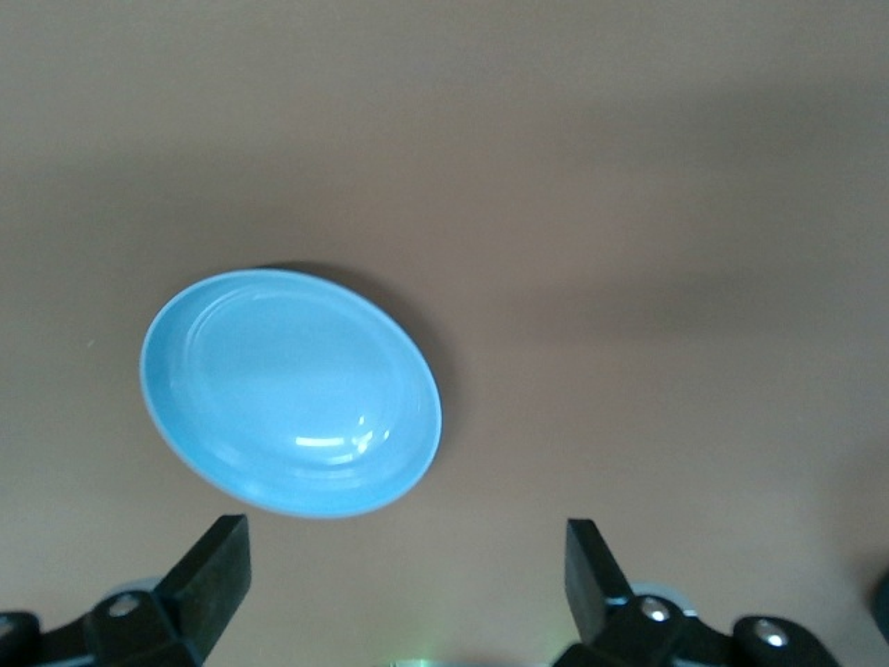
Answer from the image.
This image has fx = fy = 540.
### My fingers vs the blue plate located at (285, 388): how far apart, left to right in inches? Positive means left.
+3.9

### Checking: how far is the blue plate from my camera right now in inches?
14.6

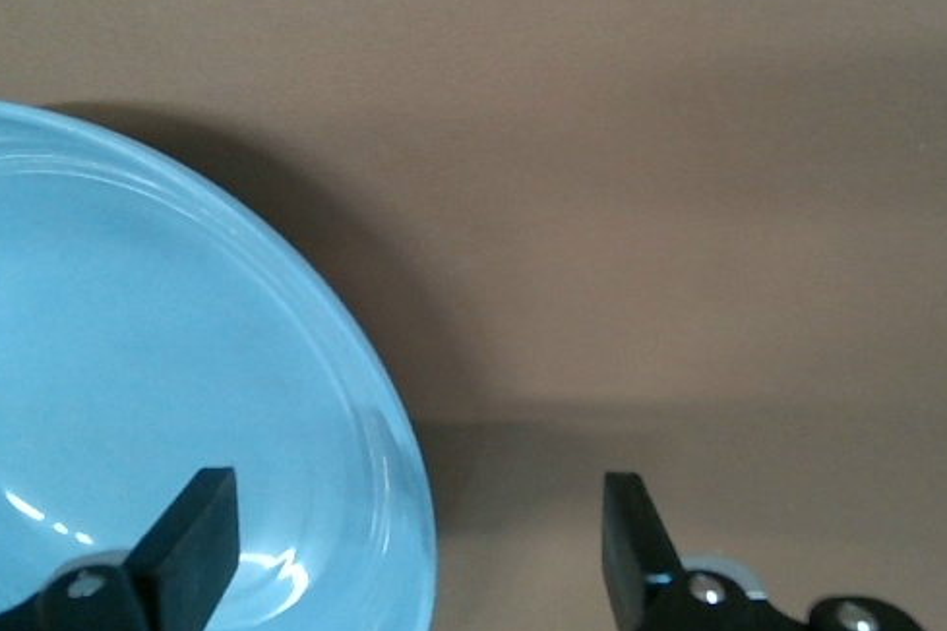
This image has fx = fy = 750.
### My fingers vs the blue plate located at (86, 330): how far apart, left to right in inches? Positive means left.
+3.6

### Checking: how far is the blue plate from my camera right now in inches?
7.6

